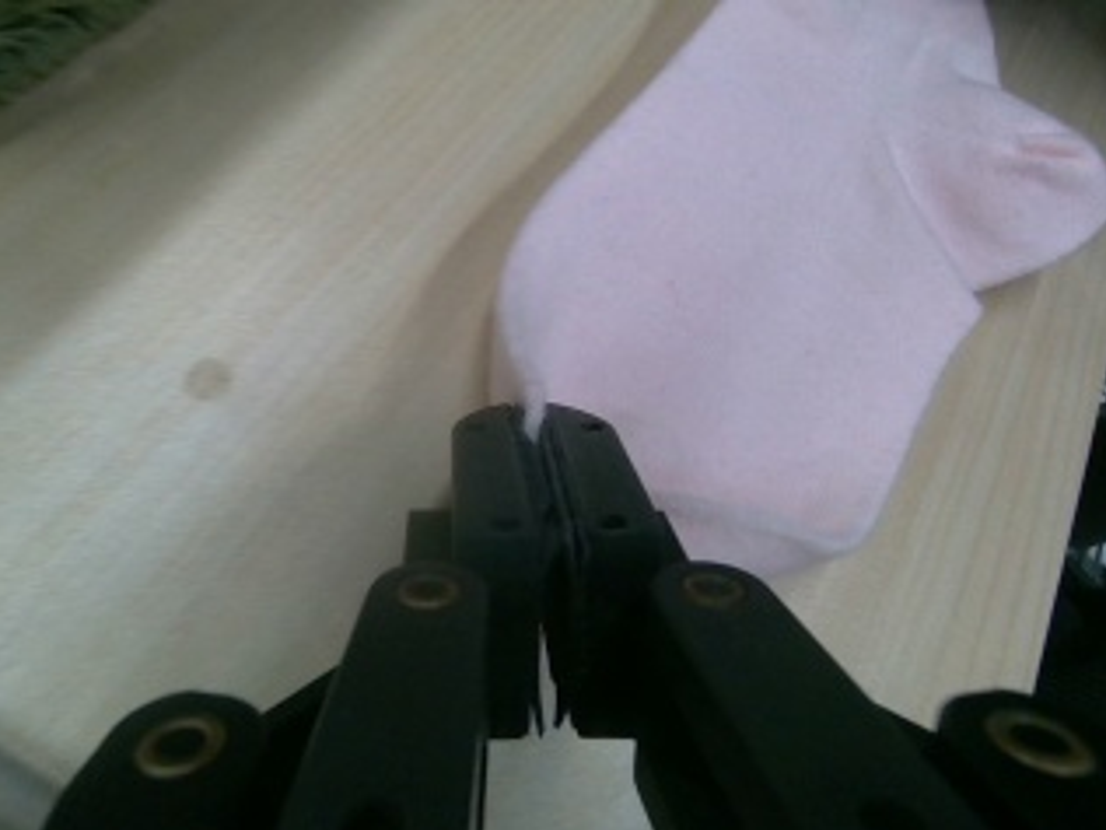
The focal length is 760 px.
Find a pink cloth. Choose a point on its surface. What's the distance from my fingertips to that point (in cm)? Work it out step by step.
Where the fingertips would meet: at (525, 463), depth ≈ 11.2 cm
Pink cloth: at (824, 183), depth ≈ 15.5 cm
Ahead = object depth − fingertip depth = 15.5 − 11.2 = 4.3 cm
Right of the fingertips ≈ 6.6 cm
Down from the fingertips ≈ -5.5 cm
Total distance = √(ahead² + right² + down²) = √(4.3² + 6.6² + (-5.5)²) = 9.6 cm
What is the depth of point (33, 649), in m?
0.091
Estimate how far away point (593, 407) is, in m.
0.111
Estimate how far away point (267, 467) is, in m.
0.107
